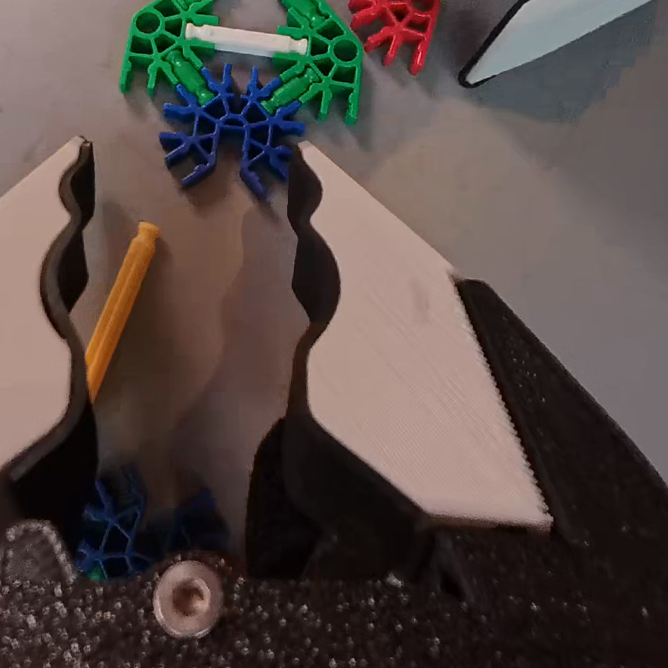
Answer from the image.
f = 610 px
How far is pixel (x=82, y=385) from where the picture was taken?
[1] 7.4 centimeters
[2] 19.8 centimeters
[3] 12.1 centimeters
1
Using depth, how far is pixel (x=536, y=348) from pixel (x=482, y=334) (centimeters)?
0.7 centimeters.
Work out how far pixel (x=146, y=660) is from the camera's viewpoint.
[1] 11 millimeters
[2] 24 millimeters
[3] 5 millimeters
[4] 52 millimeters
4
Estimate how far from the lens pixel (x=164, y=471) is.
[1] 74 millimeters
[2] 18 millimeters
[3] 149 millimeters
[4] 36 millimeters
3
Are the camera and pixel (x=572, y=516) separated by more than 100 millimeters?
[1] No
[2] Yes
1
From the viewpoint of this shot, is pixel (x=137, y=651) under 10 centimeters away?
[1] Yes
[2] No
1
